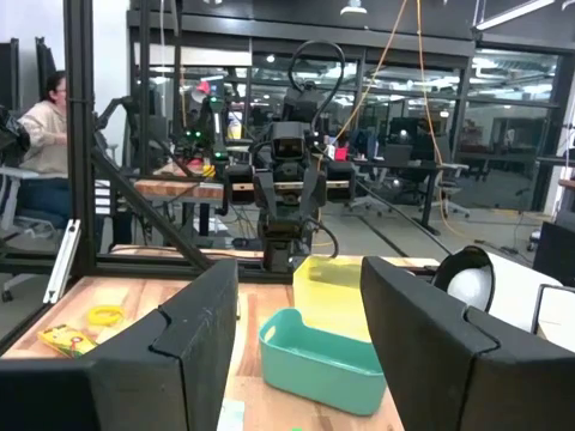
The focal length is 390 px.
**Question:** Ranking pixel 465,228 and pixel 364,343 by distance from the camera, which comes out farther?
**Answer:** pixel 465,228

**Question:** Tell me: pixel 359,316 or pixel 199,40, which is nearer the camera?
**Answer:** pixel 359,316

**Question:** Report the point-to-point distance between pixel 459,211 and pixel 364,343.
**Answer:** 4.22 m

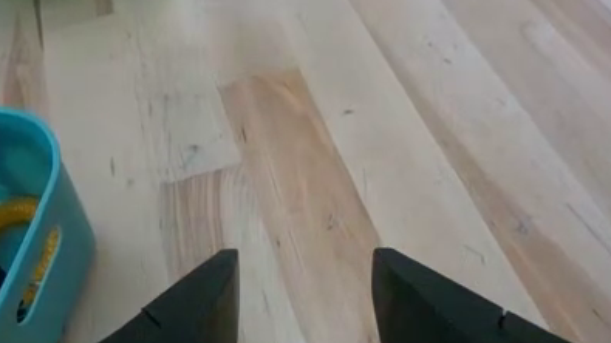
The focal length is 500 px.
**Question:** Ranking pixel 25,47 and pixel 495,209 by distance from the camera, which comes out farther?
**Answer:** pixel 25,47

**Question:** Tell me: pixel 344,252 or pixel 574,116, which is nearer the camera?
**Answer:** pixel 344,252

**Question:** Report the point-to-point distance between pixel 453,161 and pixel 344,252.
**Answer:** 0.07 m

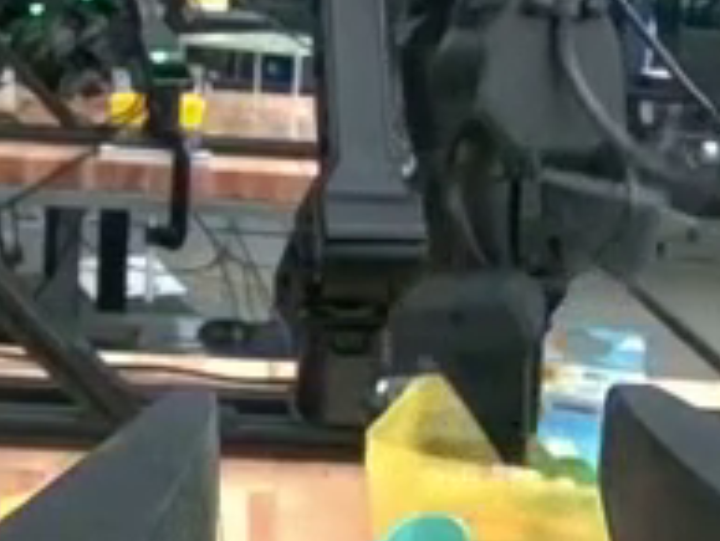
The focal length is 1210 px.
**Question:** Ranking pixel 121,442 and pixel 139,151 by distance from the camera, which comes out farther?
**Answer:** pixel 139,151

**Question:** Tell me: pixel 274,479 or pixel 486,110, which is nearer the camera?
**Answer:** pixel 486,110

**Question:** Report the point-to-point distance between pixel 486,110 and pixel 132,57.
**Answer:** 1.31 m

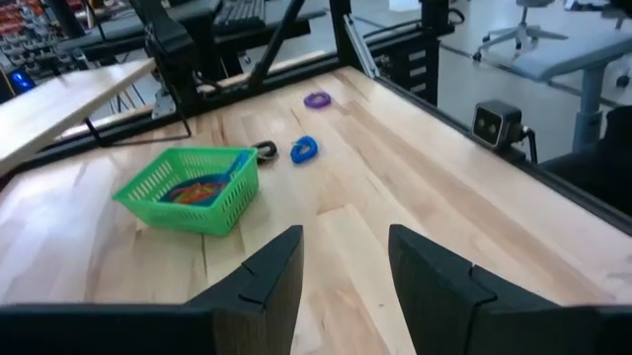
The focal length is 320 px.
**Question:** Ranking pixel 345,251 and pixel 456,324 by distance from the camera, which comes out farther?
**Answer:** pixel 345,251

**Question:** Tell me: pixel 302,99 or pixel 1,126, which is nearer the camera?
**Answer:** pixel 1,126

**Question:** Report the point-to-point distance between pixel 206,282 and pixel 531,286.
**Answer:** 0.29 m

